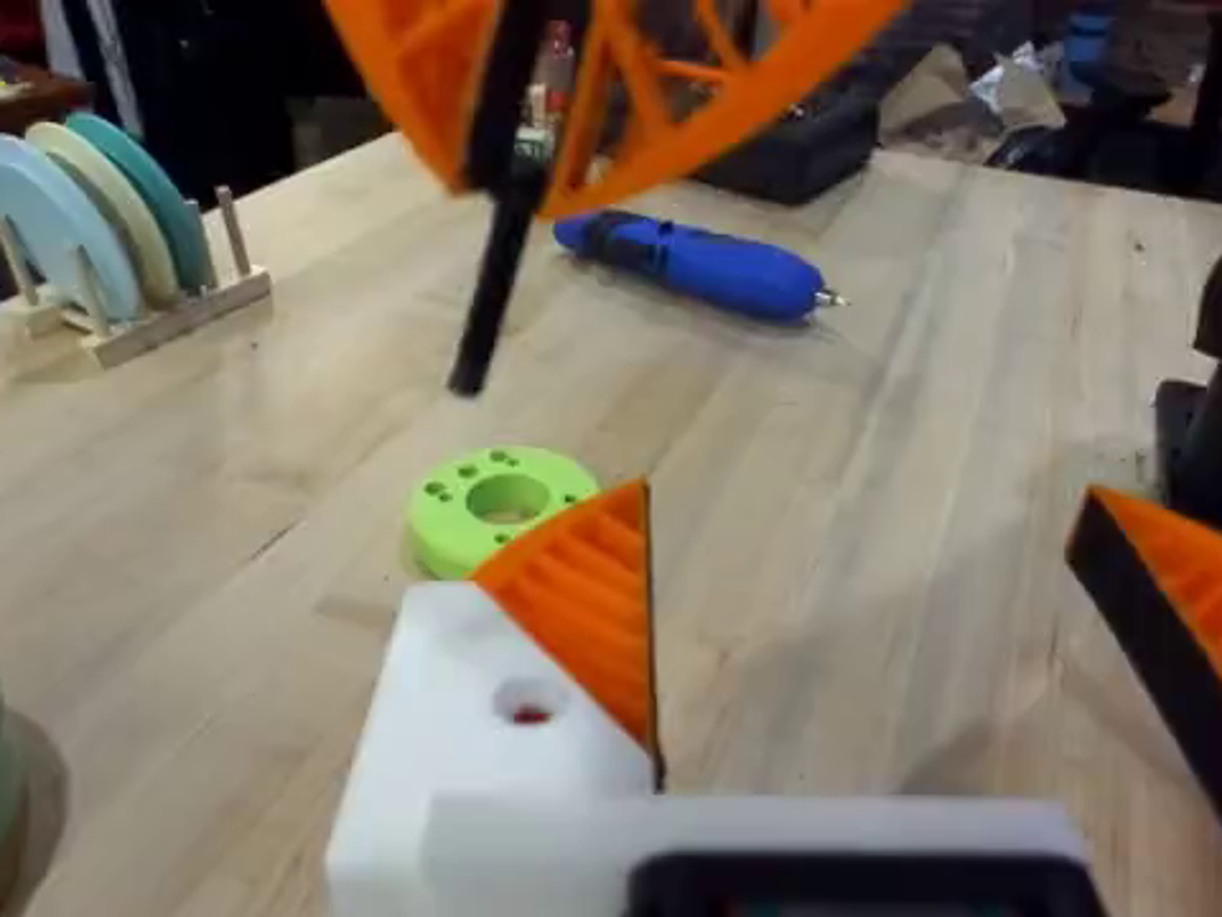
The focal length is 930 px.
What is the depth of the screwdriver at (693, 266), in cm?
60.7
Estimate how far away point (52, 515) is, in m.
0.431
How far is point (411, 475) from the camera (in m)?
0.467
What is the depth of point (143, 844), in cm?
30.1
